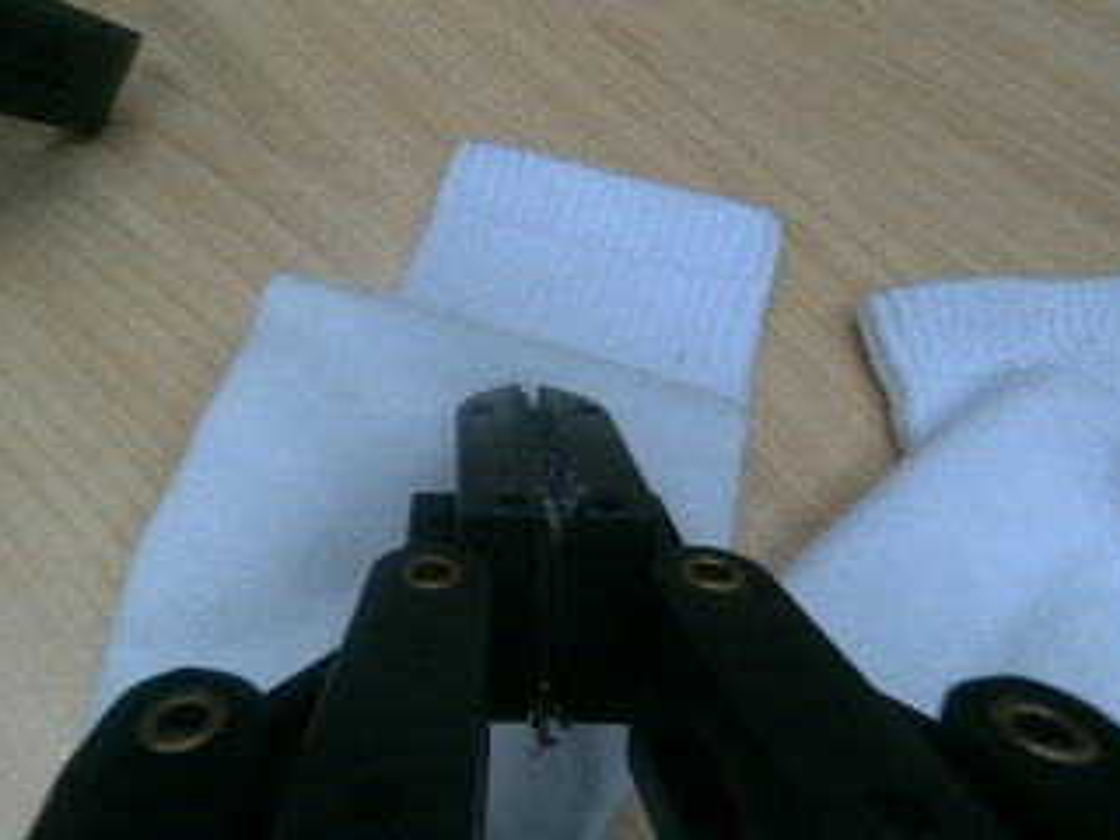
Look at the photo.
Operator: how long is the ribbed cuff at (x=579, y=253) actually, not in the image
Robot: 7.2 centimeters
